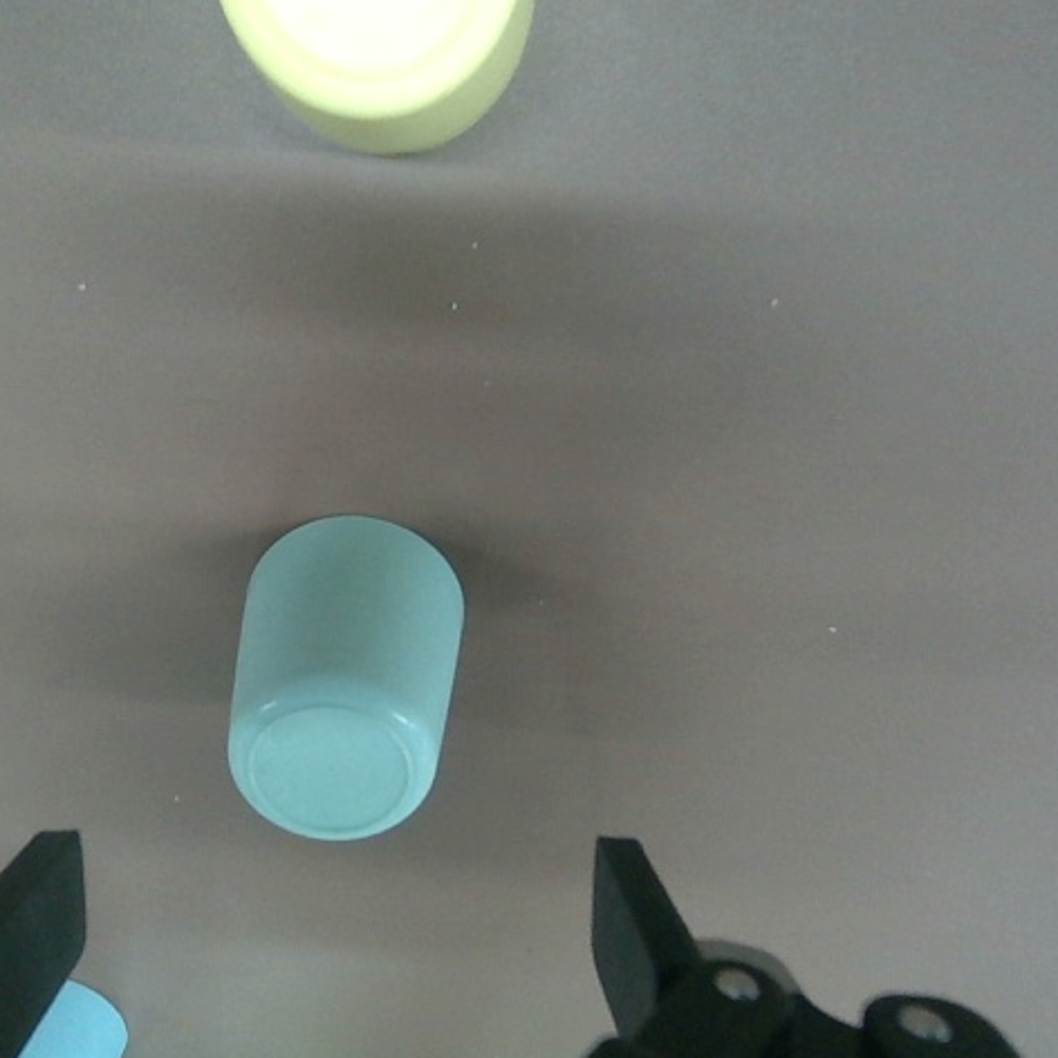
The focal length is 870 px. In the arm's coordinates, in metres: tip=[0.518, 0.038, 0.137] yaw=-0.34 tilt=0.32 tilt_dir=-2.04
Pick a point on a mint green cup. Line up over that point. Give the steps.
Mint green cup: at (348, 675)
Where the gripper would land: (373, 635)
Offset right in the image ≈ -0.005 m
Offset up in the image ≈ -0.003 m
Image right, in the arm's axes = (cos(yaw), sin(yaw)) = (cos(-0.34), sin(-0.34)) = (0.943, -0.333)
Image up, in the arm's axes = (-sin(yaw), cos(yaw)) = (0.333, 0.943)
Move = offset right * image right + offset up * image up = -0.005 * (0.943, -0.333) + (-0.003) * (0.333, 0.943) = (-0.006, -0.001) m
New position = tip + move = (0.518, 0.038) + (-0.006, -0.001) = (0.512, 0.037) m
Length of the move = sqrt((-0.006)^2 + (-0.001)^2) = 0.006 m
Already lined up (within 0.02 m)? 0.006 < 0.02, so yes
